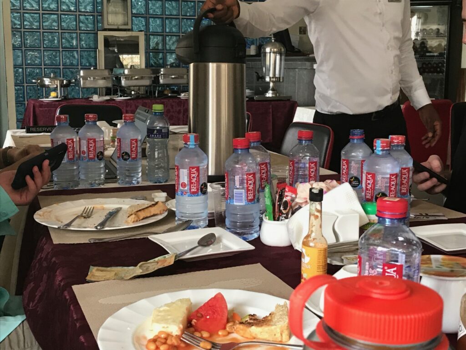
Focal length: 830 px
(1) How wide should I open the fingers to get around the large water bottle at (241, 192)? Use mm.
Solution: Roughly 64 mm.
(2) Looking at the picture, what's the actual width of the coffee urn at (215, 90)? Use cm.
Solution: Approximately 14.2 cm.
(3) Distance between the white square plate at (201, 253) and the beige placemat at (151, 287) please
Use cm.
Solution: They're about 15.2 cm apart.
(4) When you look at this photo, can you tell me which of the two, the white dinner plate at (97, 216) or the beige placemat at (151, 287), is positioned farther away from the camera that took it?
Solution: That's the white dinner plate.
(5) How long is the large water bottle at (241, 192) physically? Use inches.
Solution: I make the large water bottle at (241, 192) about 8.0 in.
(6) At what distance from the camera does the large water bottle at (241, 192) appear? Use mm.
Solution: Maybe 1638 mm.
